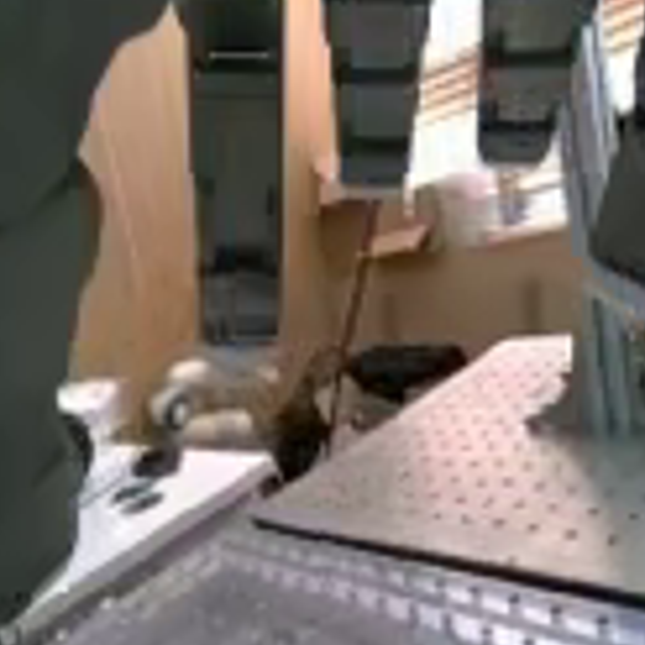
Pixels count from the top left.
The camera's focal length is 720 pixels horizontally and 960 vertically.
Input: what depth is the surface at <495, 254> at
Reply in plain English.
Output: I'd estimate 302 cm.
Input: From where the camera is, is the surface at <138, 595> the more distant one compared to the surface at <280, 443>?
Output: No.
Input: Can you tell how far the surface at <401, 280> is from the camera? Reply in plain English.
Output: 334 cm from the camera.
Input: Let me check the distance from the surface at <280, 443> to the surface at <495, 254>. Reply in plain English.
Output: They're about 115 cm apart.
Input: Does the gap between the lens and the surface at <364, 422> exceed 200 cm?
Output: Yes.
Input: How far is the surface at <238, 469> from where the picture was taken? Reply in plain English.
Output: 94 cm or so.
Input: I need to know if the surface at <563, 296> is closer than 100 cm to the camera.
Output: No.
